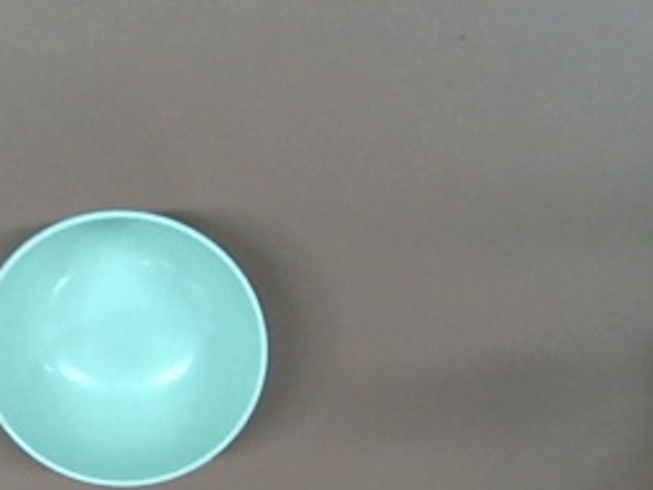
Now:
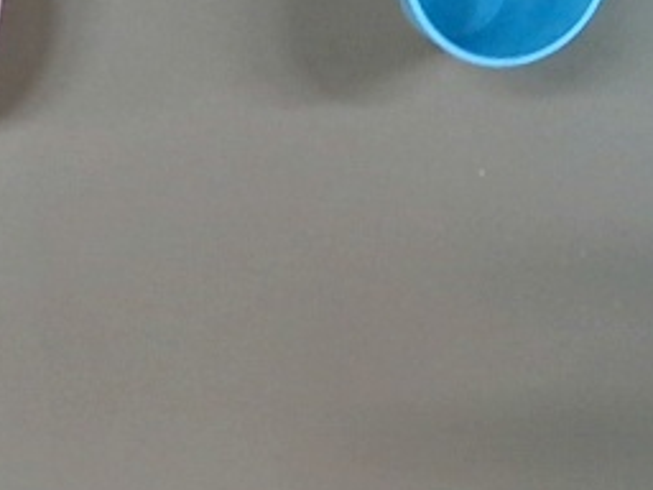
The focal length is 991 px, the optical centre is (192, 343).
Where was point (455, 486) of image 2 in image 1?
[298, 337]
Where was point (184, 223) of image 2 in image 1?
out of view
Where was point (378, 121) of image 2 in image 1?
out of view
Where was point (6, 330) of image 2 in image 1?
out of view
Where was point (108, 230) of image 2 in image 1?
out of view
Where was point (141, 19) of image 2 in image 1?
out of view
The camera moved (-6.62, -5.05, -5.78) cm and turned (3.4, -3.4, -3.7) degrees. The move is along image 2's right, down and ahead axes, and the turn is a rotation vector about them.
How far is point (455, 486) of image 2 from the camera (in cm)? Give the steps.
Match in image 1: (298, 337)
Lens distortion: small
Corrected for the turn = (298, 337) rotated by (-3.4, 3.4, 3.7) degrees = (356, 405)
Parallax in x = 356 - 455 = -99 px
Pixels from centre = 356 - 192 = 164 px
Depth = (focal length * move right - pixels from centre * move ahead) / parallax = (991 * (-6.62) - 164 * (-5.78)) / (-99) = (-6560.42 - (-947.92)) / (-99) = -5612.5 / (-99) = 56.7 cm
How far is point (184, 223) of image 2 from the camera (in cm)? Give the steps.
Match in image 1: out of view, so can't triangulate
Depth ~ 53.4 cm
